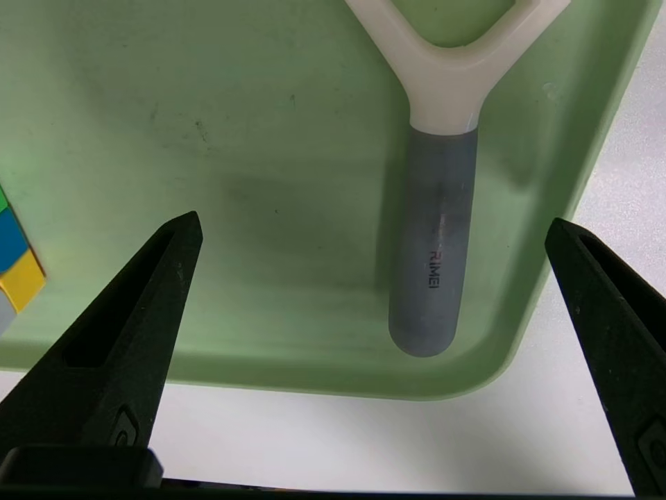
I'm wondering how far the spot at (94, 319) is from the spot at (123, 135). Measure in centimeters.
7.6
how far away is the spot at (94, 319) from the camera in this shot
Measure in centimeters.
8.2
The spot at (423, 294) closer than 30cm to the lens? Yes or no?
Yes.
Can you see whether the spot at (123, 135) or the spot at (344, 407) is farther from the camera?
spot at (344, 407)
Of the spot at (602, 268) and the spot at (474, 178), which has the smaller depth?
spot at (602, 268)
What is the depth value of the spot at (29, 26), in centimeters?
11.9
